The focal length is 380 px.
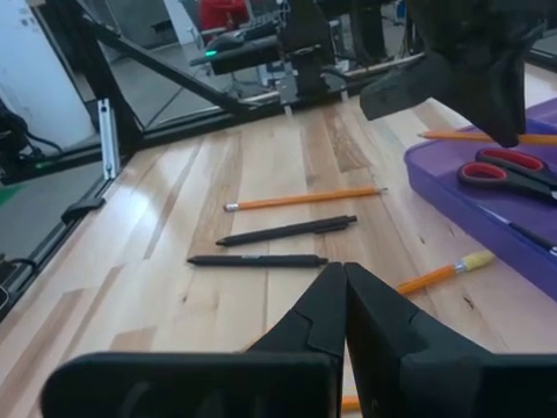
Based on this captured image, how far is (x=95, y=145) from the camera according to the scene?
2.550 feet

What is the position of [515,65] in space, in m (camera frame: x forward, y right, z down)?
(0.251, 0.167, -0.101)

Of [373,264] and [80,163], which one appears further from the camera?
[80,163]

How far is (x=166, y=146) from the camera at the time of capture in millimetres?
733

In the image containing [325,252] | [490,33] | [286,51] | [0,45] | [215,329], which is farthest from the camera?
[0,45]

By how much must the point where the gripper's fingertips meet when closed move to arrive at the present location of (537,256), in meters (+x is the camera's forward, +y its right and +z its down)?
(0.122, 0.149, 0.012)

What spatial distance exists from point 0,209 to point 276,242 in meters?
3.537

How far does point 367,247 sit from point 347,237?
2.6cm

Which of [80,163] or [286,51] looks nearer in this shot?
[286,51]

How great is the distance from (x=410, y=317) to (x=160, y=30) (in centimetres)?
504.8

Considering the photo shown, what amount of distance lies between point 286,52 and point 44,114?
3.822 metres

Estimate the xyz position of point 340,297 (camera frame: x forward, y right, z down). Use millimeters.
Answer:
(79, 13, 19)

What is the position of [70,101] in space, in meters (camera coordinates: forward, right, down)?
(3.699, -1.961, -1.014)

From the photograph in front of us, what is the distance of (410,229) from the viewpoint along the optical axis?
0.337m

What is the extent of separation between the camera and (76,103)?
3.715 meters

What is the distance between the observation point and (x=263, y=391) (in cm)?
3.6

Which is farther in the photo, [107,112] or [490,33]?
[107,112]

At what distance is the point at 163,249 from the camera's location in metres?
0.423

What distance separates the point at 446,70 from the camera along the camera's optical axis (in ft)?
0.786

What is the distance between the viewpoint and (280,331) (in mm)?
65

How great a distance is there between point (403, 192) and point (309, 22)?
37.7 cm

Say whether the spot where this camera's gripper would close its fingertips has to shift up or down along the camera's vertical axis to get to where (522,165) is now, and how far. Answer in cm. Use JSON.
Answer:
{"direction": "up", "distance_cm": 6.2}

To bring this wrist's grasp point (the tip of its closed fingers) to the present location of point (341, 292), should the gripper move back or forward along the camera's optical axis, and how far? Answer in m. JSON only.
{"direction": "back", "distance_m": 0.025}

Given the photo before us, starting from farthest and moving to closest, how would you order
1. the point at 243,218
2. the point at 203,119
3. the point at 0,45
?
the point at 0,45
the point at 203,119
the point at 243,218

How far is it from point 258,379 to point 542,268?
264mm

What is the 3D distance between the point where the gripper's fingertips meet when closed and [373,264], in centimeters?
21.5

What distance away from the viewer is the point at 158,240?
1.453 feet
